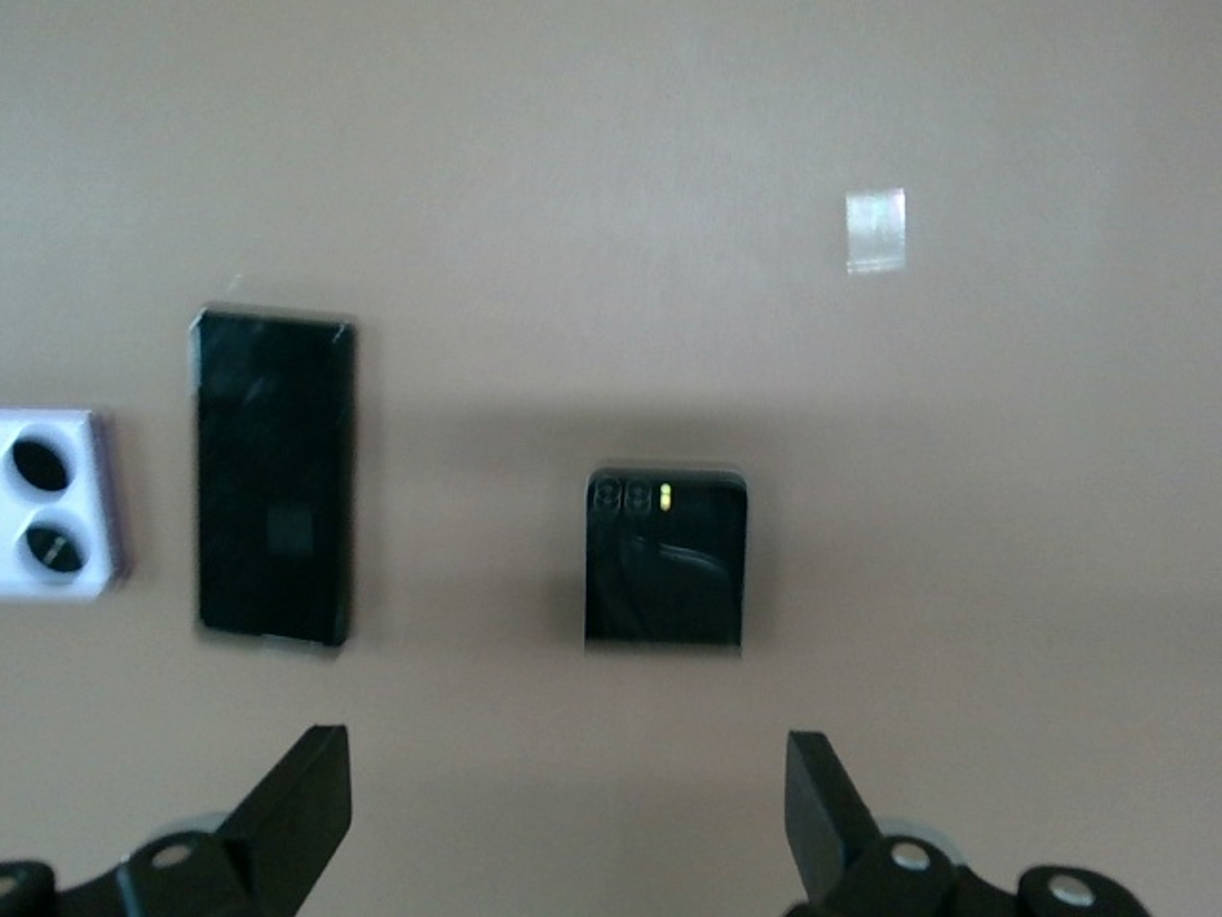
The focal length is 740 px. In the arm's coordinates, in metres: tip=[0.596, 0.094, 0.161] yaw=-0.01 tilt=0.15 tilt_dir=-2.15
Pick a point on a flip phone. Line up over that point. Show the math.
Flip phone: pixel (665, 558)
Spot straight below the gripper: (623, 532)
Offset right in the picture ~ 0.018 m
Offset up in the picture ~ -0.012 m
Picture right, in the arm's axes = (cos(yaw), sin(yaw)) = (cos(-0.01), sin(-0.01)) = (1.000, -0.010)
Picture up, in the arm's axes = (-sin(yaw), cos(yaw)) = (0.010, 1.000)
Move = offset right * picture right + offset up * picture up = 0.018 * (1.000, -0.010) + (-0.012) * (0.010, 1.000) = (0.018, -0.012) m
Goal = tip + move = (0.596, 0.094) + (0.018, -0.012) = (0.614, 0.082) m
Distance to move = sqrt(0.018**2 + (-0.012)**2) = 0.022 m
Lined up before the move (within 0.02 m)? 0.022 >= 0.02, so no
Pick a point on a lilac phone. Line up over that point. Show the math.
Lilac phone: pixel (58, 532)
Spot straight below the gripper: (623, 532)
Offset right in the picture ~ -0.264 m
Offset up in the picture ~ -0.002 m
Picture right, in the arm's axes = (cos(yaw), sin(yaw)) = (cos(-0.01), sin(-0.01)) = (1.000, -0.010)
Picture up, in the arm's axes = (-sin(yaw), cos(yaw)) = (0.010, 1.000)
Move = offset right * picture right + offset up * picture up = -0.264 * (1.000, -0.010) + (-0.002) * (0.010, 1.000) = (-0.264, 0.001) m
Goal = tip + move = (0.596, 0.094) + (-0.264, 0.001) = (0.332, 0.095) m
Distance to move = sqrt((-0.264)**2 + 0.001**2) = 0.264 m
Lined up before the move (within 0.02 m)? 0.264 >= 0.02, so no
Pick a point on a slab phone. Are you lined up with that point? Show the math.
Slab phone: pixel (273, 478)
Spot straight below the gripper: (623, 532)
Offset right in the picture ~ -0.157 m
Offset up in the picture ~ 0.022 m
Picture right, in the arm's axes = (cos(yaw), sin(yaw)) = (cos(-0.01), sin(-0.01)) = (1.000, -0.010)
Picture up, in the arm's axes = (-sin(yaw), cos(yaw)) = (0.010, 1.000)
Move = offset right * picture right + offset up * picture up = -0.157 * (1.000, -0.010) + 0.022 * (0.010, 1.000) = (-0.157, 0.024) m
Goal = tip + move = (0.596, 0.094) + (-0.157, 0.024) = (0.439, 0.118) m
Distance to move = sqrt((-0.157)**2 + 0.024**2) = 0.159 m
Lined up (within 0.02 m)? 0.159 >= 0.02, so no
